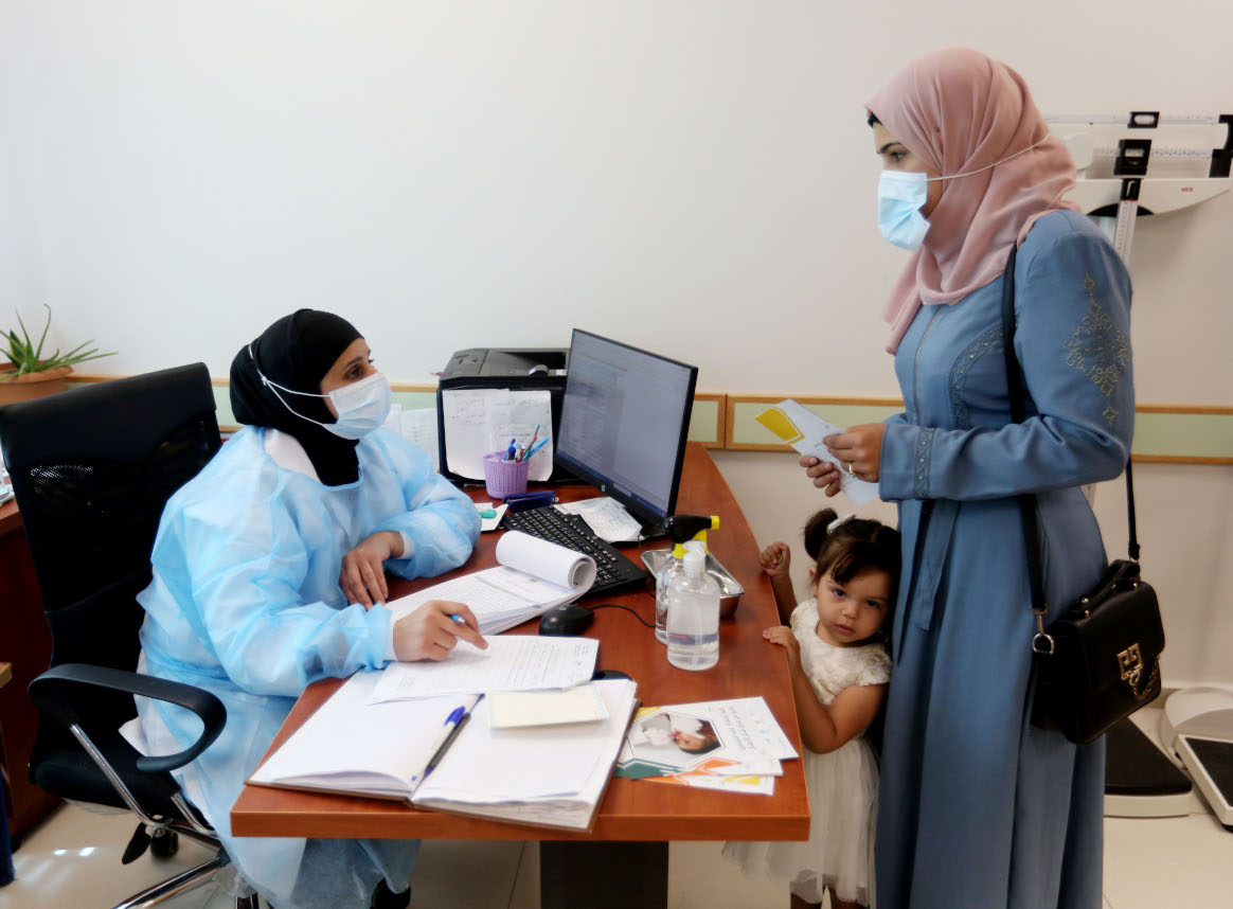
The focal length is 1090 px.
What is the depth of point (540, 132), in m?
2.39
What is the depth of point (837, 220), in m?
2.38
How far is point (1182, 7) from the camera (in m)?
2.20
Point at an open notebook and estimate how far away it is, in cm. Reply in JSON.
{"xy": [459, 761], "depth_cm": 117.6}
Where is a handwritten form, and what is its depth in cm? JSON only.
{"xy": [494, 669], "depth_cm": 135.1}
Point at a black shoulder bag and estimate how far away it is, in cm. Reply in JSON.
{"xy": [1099, 621], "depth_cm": 139.9}
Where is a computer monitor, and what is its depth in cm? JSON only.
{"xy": [625, 425], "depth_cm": 184.3}
